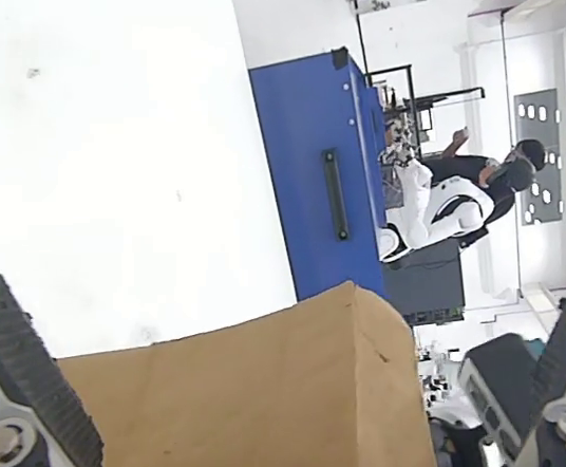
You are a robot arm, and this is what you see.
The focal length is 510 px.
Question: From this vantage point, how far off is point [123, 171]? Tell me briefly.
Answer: From the lens, point [123, 171] is about 34.4 cm away.

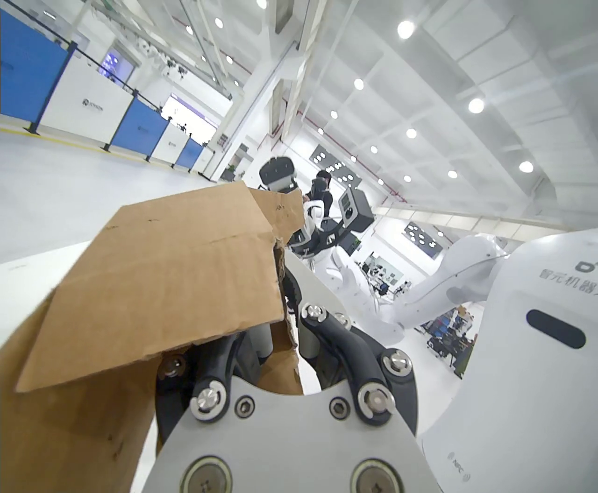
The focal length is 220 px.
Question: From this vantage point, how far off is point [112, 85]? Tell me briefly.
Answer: From the lens, point [112, 85] is about 305.8 cm away.

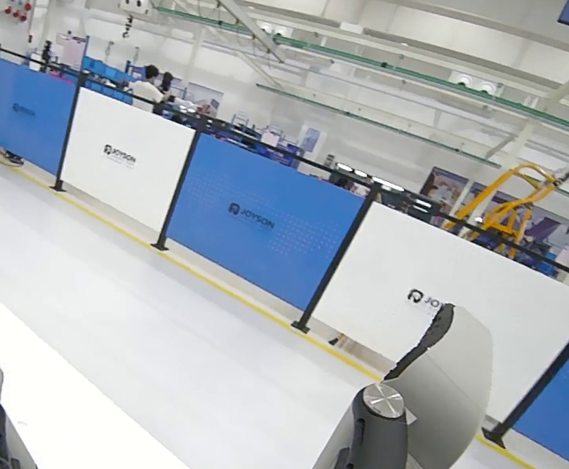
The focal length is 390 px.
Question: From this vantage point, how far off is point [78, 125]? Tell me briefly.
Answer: From the lens, point [78, 125] is about 325.9 cm away.

